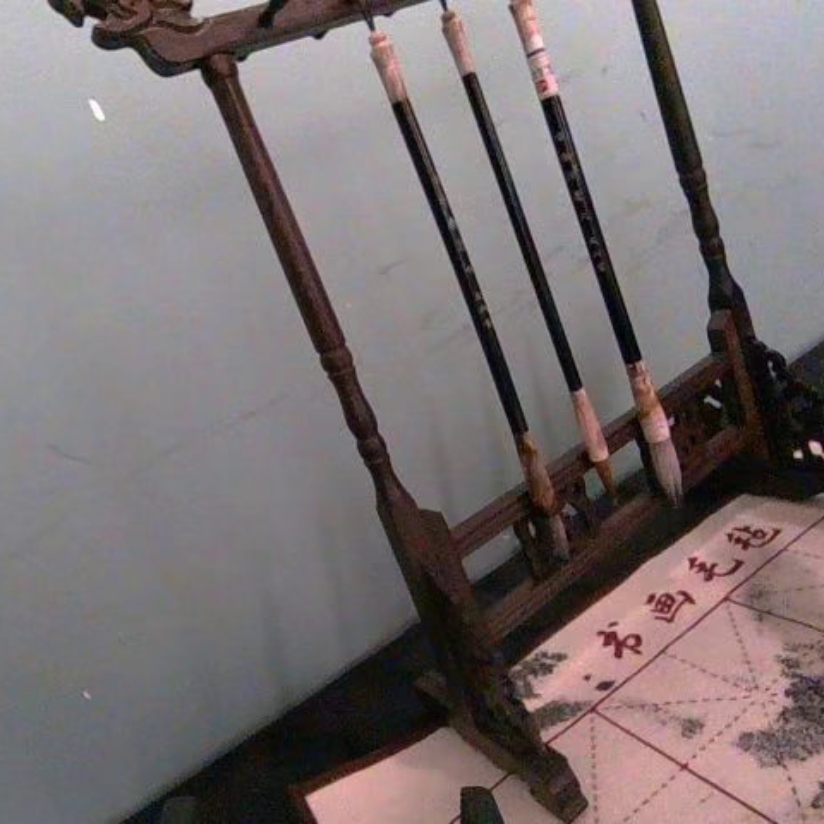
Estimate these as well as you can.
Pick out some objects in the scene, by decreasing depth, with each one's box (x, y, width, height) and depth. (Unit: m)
- calligraphy brush: [510, 0, 172, 505], 0.305 m
- calligraphy brush: [366, 14, 202, 546], 0.281 m

